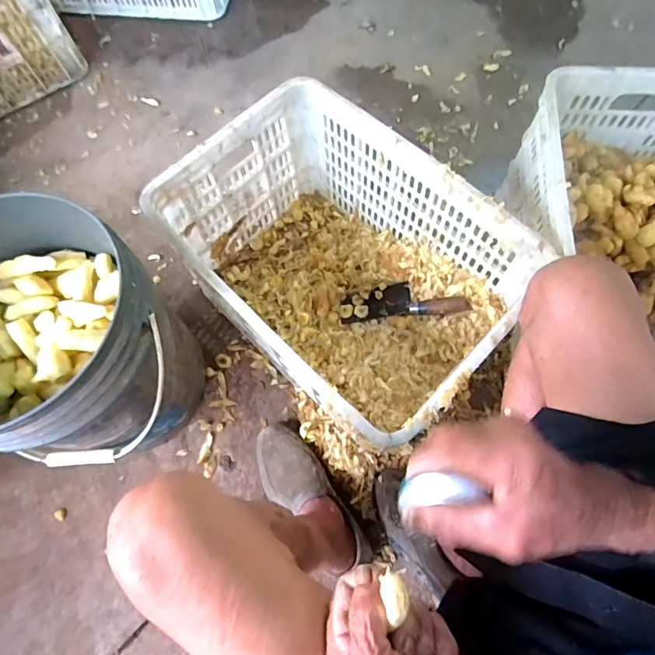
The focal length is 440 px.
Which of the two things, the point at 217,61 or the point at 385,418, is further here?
the point at 217,61

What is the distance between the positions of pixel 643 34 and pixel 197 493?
1.506 metres

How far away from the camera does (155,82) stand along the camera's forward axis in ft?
3.765

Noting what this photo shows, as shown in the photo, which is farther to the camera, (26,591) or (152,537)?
(26,591)

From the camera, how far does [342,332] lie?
0.802 m

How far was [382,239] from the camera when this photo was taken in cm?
85.9

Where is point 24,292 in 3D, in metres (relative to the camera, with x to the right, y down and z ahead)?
(-0.423, -0.048, 0.612)

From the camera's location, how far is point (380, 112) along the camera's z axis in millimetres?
1032

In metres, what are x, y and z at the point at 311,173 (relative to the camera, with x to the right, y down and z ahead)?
(-0.033, -0.322, 0.914)

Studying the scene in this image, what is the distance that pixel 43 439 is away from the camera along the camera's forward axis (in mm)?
504

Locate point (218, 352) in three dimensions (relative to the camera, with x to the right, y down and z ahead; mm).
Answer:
(-213, 48, 853)

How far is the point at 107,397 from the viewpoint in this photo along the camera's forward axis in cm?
52.8

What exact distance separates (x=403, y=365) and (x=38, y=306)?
0.556 meters

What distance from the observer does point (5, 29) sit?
101.4cm

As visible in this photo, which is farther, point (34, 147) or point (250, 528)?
point (34, 147)

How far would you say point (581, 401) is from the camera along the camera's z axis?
0.431m

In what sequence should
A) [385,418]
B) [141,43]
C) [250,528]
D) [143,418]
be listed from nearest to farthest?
[250,528]
[143,418]
[385,418]
[141,43]

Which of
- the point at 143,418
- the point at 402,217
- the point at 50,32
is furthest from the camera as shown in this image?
the point at 50,32

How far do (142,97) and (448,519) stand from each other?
1.241m

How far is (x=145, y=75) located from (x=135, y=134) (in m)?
0.205

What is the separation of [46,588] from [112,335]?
527mm

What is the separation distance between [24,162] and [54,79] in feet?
0.841

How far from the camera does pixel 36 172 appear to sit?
3.459 feet
